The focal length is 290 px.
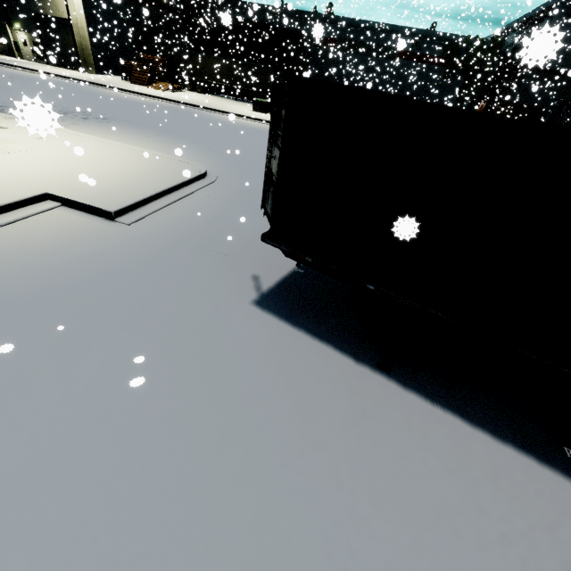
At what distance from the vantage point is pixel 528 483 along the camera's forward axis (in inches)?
141

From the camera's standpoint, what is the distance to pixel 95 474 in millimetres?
2971

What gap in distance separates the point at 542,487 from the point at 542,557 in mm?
844

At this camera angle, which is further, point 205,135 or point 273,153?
point 205,135

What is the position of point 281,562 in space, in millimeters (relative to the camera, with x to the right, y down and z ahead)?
(-38, 2589, 2668)

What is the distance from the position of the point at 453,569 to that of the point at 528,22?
218ft

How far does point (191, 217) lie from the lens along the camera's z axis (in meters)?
8.09

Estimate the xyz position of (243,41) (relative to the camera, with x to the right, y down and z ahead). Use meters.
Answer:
(-5.34, -30.74, 35.97)

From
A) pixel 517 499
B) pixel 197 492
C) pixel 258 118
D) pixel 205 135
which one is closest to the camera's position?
pixel 197 492

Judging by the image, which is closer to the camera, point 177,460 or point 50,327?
point 177,460

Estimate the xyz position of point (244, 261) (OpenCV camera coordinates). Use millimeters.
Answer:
(-964, -550, 6637)

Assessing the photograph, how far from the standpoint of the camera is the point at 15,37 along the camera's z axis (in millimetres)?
32844

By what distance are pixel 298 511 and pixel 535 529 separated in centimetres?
269

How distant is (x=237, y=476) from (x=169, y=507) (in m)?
0.71

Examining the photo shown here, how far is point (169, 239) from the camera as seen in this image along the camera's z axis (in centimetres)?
693

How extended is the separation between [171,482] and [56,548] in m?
0.98

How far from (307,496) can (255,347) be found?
214 centimetres

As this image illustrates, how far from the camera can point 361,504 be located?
312 centimetres

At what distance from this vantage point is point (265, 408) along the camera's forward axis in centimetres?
385

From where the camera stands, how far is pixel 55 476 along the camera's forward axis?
9.55ft

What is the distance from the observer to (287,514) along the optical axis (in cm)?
295

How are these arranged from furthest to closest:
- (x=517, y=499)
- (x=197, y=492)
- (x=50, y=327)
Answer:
(x=50, y=327)
(x=517, y=499)
(x=197, y=492)

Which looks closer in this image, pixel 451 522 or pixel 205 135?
pixel 451 522
